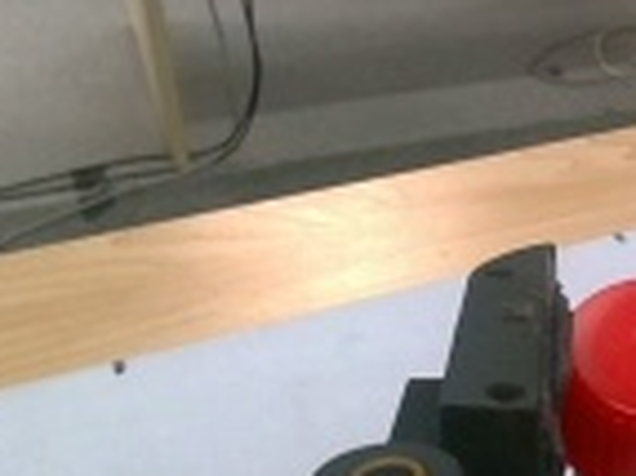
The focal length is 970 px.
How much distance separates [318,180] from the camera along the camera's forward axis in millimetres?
1658

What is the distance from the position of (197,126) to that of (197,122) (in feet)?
0.039

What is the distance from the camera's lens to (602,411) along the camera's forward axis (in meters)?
0.090

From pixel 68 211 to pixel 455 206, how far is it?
1.293 m

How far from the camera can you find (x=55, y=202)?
5.525 feet

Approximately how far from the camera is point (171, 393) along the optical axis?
1.119 feet

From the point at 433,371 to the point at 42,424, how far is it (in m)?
0.127

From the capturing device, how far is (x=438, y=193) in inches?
18.12

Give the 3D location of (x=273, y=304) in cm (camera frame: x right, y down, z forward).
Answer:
(-1.6, 2.7, 40.3)

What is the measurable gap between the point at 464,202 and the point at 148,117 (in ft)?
4.868

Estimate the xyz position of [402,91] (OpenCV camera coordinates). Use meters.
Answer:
(0.167, -0.279, 1.888)

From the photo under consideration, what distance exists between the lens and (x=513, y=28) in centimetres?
209.0

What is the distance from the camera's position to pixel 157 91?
5.486 ft

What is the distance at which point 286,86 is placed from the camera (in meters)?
1.914

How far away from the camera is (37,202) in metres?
1.687

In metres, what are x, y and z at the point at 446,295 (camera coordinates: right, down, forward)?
(0.049, 0.022, 0.370)

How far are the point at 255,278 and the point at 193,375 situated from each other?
7.9 centimetres

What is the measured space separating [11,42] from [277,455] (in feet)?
6.483
